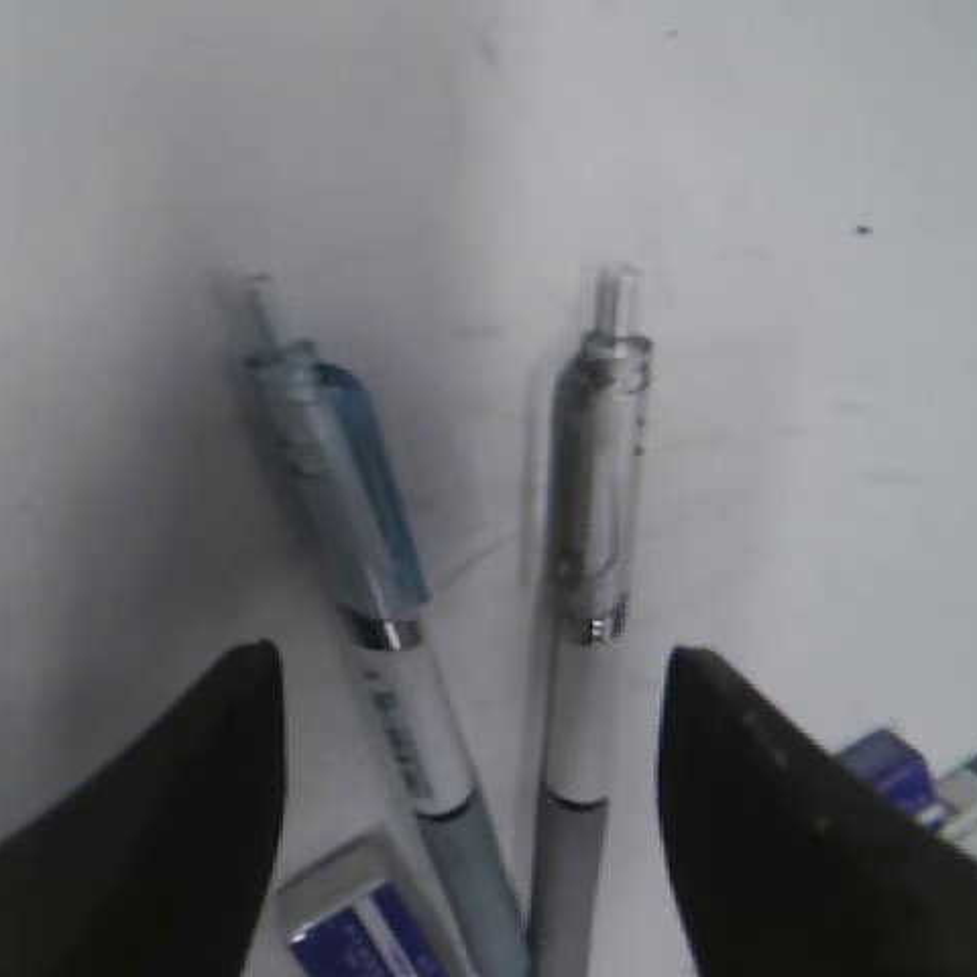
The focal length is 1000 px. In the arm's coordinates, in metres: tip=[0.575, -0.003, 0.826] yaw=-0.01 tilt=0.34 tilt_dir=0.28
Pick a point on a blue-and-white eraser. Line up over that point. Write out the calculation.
Blue-and-white eraser: at (353, 921)
Going straight down, the gripper lands at: (385, 608)
Error right in the image ≈ -0.007 m
Error up in the image ≈ -0.055 m
Image right, in the arm's axes = (cos(yaw), sin(yaw)) = (cos(-0.01), sin(-0.01)) = (1.000, -0.010)
Image up, in the arm's axes = (-sin(yaw), cos(yaw)) = (0.010, 1.000)
Move = error right * image right + error up * image up = -0.007 * (1.000, -0.010) + (-0.055) * (0.010, 1.000) = (-0.008, -0.055) m
New position = tip + move = (0.575, -0.003) + (-0.008, -0.055) = (0.567, -0.058) m
Length of the move = sqrt((-0.008)^2 + (-0.055)^2) = 0.056 m
Lined up before moving (within 0.02 m)? 0.056 >= 0.02, so no
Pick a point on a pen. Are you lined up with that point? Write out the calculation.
Pen: at (601, 395)
Going straight down, the gripper lands at: (385, 608)
Error right in the image ≈ 0.037 m
Error up in the image ≈ 0.031 m
Image right, in the arm's axes = (cos(yaw), sin(yaw)) = (cos(-0.01), sin(-0.01)) = (1.000, -0.010)
Image up, in the arm's axes = (-sin(yaw), cos(yaw)) = (0.010, 1.000)
Move = error right * image right + error up * image up = 0.037 * (1.000, -0.010) + 0.031 * (0.010, 1.000) = (0.037, 0.031) m
New position = tip + move = (0.575, -0.003) + (0.037, 0.031) = (0.612, 0.028) m
Length of the move = sqrt(0.037^2 + 0.031^2) = 0.048 m
Lined up (within 0.02 m)? 0.048 >= 0.02, so no
